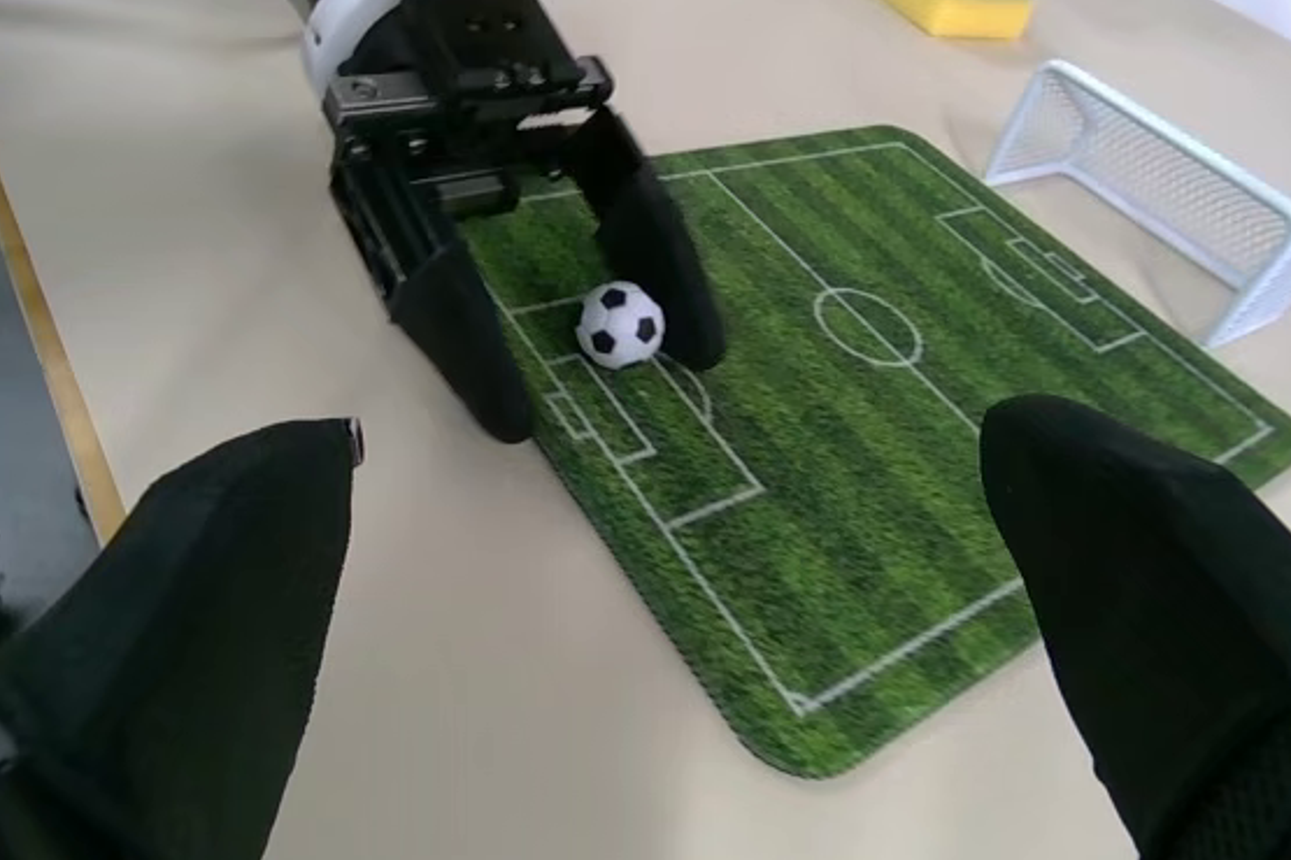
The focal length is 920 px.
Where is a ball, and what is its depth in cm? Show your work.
Pixel: (622, 326)
Opposite edges: (578, 325), (664, 325)
Apparent size = 664 - 578 = 86 px
Physical size ≈ 2.2 cm
Depth = focal length · physical size / apparent size = 920 · 2.2 / 86 = 23.5 cm
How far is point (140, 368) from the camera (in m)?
0.21
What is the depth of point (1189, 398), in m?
0.30
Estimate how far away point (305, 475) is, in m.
0.09
